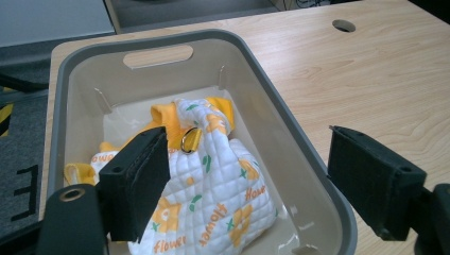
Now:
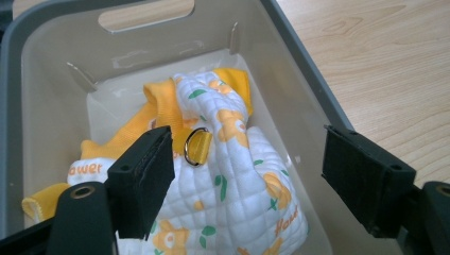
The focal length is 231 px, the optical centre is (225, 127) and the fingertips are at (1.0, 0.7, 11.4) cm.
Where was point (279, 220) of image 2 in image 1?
[248, 188]
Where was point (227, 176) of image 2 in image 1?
[211, 154]
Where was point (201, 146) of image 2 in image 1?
[193, 140]
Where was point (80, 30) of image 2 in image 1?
[109, 65]
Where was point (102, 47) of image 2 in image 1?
[122, 79]
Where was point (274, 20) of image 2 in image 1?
[250, 64]
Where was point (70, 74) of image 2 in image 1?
[95, 97]
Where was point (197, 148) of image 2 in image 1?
[191, 141]
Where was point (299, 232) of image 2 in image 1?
[267, 207]
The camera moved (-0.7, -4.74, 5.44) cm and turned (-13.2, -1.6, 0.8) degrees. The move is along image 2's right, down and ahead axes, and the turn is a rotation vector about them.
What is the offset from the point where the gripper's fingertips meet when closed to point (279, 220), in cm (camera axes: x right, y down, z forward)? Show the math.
Same point in image 1: (248, 188)
Lens distortion: small
Corrected for the turn = (248, 188) rotated by (13.2, 1.6, -0.8) degrees = (254, 133)
Disparity in y = 133 - 220 = -87 px
Pixels from centre = 133 - 127 = 6 px
Depth = (focal length × move down - pixels from centre × move ahead) / disparity = (231 × (-4.74) - 6 × 5.44) / (-87) = (-1094.94 - 32.64) / (-87) = -1127.58 / (-87) = 13.0 cm
Right of the camera = (x - centre x) × depth / focal length = (279 - 225) × 13.0 / 231 = 3.0 cm
Down from the camera = (y - centre y) × depth / focal length = (220 - 127) × 13.0 / 231 = 5.2 cm
From the fingertips = (right, down, depth) - fingertips = (3.0, 5.2, 13.0) - (1.0, 0.7, 11.4) = (2.0, 4.5, 1.6) cm
Between the fingers? no
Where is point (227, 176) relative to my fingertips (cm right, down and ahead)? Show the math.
Same point in image 1: (211, 154)
Lens distortion: small
Corrected for the turn = (211, 154) rotated by (13.2, 1.6, -0.8) degrees = (218, 101)
Disparity in y = 101 - 176 = -75 px
Pixels from centre = 101 - 127 = -26 px
Depth = (focal length × move down - pixels from centre × move ahead) / disparity = (231 × (-4.74) - (-26) × 5.44) / (-75) = (-1094.94 - (-141.44)) / (-75) = -953.5 / (-75) = 12.7 cm
Right of the camera = (x - centre x) × depth / focal length = (227 - 225) × 12.7 / 231 = 0.1 cm
Down from the camera = (y - centre y) × depth / focal length = (176 - 127) × 12.7 / 231 = 2.7 cm
From the fingertips = (right, down, depth) - fingertips = (0.1, 2.7, 12.7) - (1.0, 0.7, 11.4) = (-0.9, 2.0, 1.3) cm
Between the fingers? no
